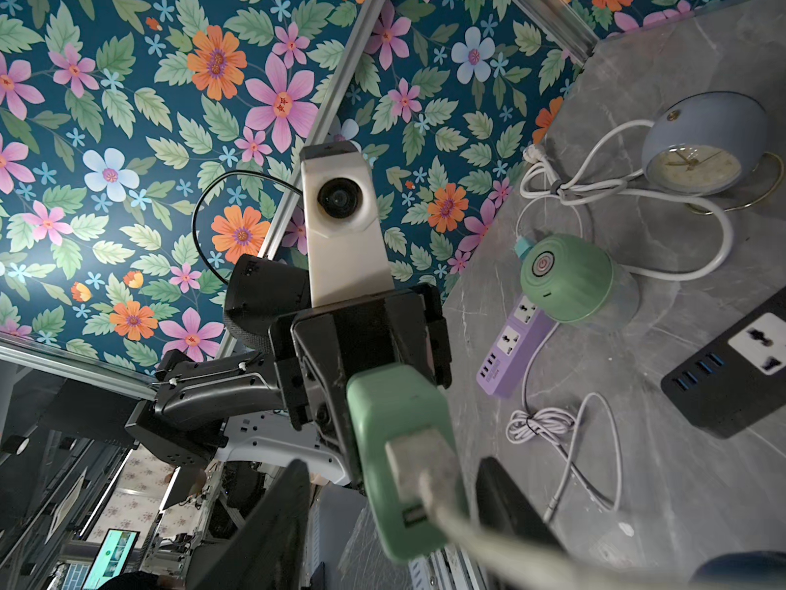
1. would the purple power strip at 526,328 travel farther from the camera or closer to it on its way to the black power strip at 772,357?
closer
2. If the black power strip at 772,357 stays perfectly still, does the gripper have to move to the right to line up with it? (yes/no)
yes
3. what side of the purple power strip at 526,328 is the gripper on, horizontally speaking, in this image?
left
